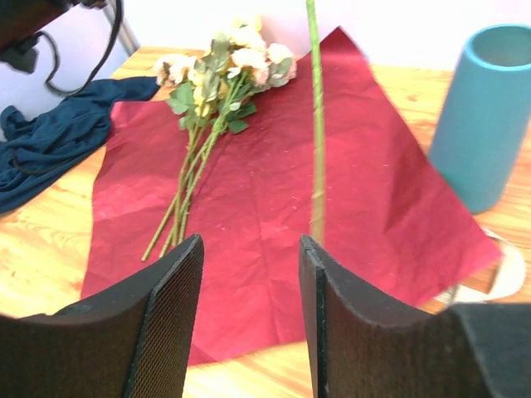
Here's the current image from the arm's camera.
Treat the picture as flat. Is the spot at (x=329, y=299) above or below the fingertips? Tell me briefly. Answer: The spot at (x=329, y=299) appears below the fingertips in the picture.
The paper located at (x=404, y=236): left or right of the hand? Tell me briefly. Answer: The paper? right.
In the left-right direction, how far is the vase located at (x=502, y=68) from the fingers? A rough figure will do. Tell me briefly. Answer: About 0.21 m right.
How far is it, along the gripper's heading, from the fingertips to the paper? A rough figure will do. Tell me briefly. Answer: Around 0.16 m forward.
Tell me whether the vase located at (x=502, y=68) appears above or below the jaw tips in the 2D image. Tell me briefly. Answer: The vase located at (x=502, y=68) appears above the jaw tips in the 2D image.
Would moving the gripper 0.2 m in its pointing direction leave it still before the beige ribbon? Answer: no
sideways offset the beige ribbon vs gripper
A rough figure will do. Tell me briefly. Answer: Something like 0.27 m right.
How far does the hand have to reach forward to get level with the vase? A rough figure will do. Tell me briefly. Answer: It's 0.20 m.
